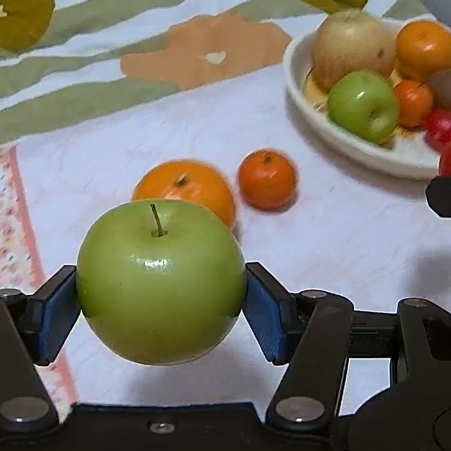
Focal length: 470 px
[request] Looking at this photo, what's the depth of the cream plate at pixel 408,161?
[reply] Somewhere near 270 mm.
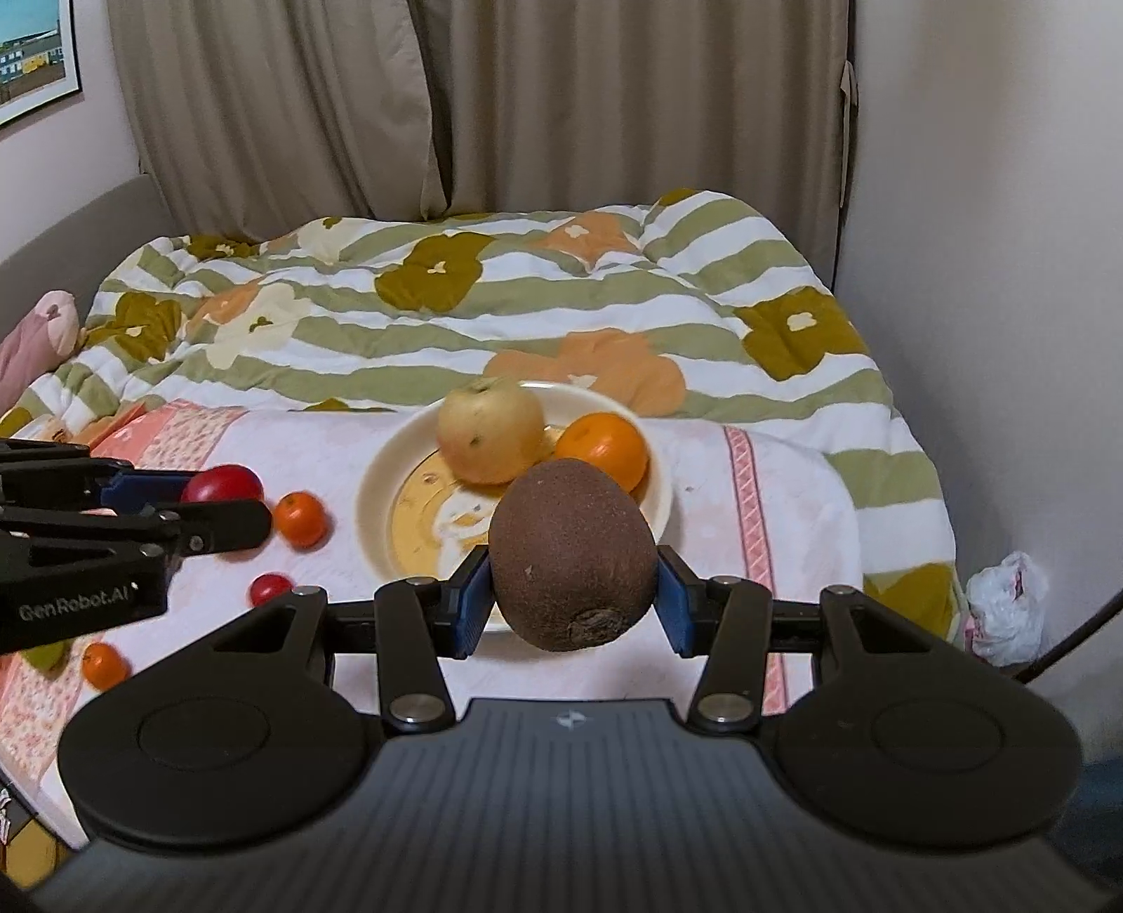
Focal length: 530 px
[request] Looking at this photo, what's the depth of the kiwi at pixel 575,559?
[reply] Somewhere near 119 mm.
